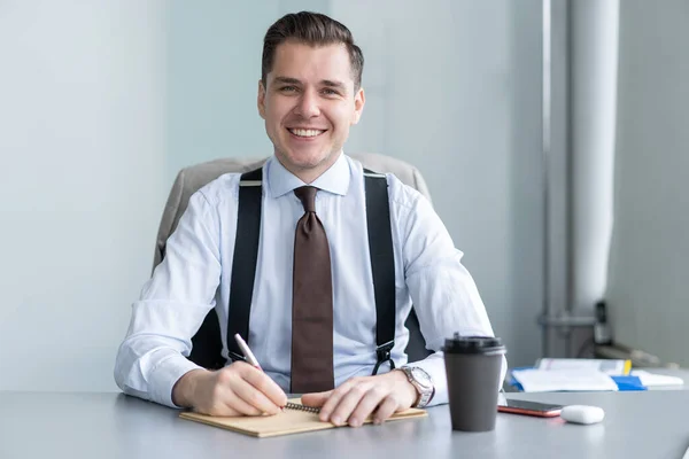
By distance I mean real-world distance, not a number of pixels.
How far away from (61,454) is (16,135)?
7.81 feet

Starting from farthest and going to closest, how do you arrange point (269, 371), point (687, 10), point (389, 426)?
point (687, 10), point (269, 371), point (389, 426)

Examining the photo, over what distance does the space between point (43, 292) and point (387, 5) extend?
5.45ft

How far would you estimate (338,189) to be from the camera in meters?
1.77

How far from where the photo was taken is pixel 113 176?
3168 mm

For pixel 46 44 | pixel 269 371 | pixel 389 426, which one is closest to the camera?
pixel 389 426

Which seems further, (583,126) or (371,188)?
(583,126)

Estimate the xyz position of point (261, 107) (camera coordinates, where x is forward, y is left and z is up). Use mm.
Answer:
(1849, 176, 259)

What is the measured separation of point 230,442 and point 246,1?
253cm

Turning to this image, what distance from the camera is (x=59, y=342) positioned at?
3.14 m

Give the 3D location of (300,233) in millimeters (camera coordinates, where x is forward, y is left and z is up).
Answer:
(1646, 83, -8)

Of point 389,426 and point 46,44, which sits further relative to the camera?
point 46,44

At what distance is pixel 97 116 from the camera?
3.16 metres

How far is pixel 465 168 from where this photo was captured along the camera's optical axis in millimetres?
3395

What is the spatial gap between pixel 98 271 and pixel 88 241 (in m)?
0.11

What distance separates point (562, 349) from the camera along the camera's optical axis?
338 cm

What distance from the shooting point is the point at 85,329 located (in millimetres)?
3162

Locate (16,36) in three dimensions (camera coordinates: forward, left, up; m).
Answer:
(3.10, 1.16, 0.69)

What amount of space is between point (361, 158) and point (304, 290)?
53 cm

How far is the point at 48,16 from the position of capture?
311cm

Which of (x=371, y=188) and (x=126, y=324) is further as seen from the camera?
(x=126, y=324)

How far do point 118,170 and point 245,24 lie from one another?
72cm

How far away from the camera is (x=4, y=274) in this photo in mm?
3094
